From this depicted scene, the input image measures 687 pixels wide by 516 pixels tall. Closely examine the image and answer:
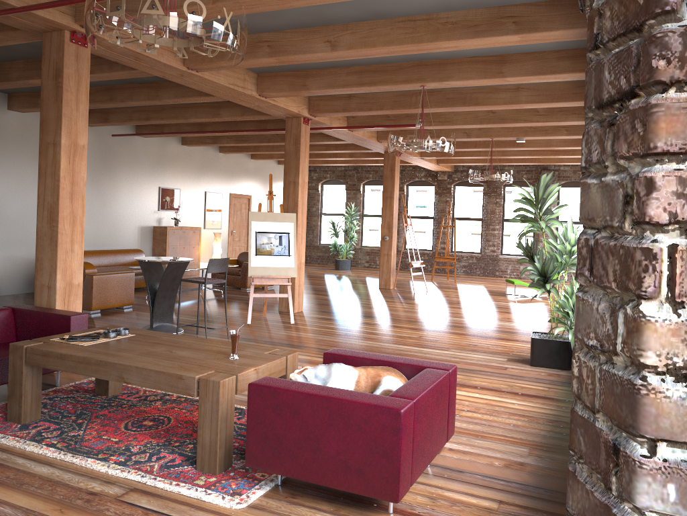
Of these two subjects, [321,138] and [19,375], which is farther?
[321,138]

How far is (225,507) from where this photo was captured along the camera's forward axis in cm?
300

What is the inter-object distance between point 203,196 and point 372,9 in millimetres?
10250

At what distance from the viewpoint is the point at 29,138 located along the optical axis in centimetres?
1038

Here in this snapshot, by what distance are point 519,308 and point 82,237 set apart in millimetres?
7957

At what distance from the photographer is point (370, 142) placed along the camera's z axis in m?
12.0

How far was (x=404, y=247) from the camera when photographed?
60.6ft

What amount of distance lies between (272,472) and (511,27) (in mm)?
4056

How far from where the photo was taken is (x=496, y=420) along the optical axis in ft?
14.8

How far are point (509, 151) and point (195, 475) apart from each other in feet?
38.8

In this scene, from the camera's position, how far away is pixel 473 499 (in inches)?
126

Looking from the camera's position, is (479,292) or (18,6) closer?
(18,6)

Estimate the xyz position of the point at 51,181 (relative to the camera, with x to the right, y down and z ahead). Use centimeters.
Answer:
(-263, -44, 537)

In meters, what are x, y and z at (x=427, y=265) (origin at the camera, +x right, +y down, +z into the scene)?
(2.55, 1.07, 17.99)

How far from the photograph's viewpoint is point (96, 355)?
3.79m

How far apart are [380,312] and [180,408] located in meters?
5.71

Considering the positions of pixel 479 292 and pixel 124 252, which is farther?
pixel 479 292

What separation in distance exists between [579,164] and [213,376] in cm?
1490

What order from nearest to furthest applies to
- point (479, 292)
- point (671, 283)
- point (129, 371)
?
1. point (671, 283)
2. point (129, 371)
3. point (479, 292)

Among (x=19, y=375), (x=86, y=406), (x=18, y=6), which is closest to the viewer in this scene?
(x=19, y=375)

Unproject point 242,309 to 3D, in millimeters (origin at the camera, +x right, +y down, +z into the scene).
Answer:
(-1624, 1268, 9562)

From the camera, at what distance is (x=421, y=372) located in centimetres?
351

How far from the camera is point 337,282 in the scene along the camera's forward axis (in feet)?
47.3
